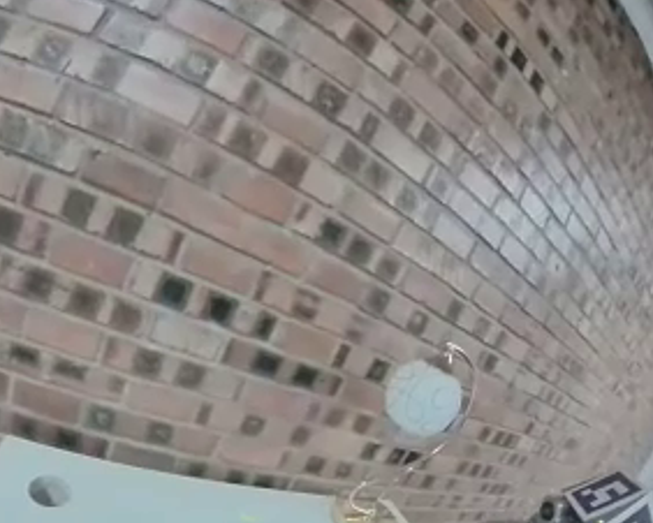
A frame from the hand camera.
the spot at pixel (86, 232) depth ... 17.7 inches.
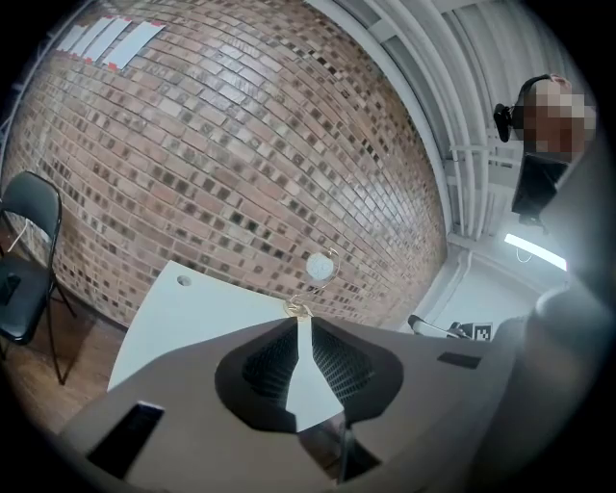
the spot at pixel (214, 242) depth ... 23.2 inches.
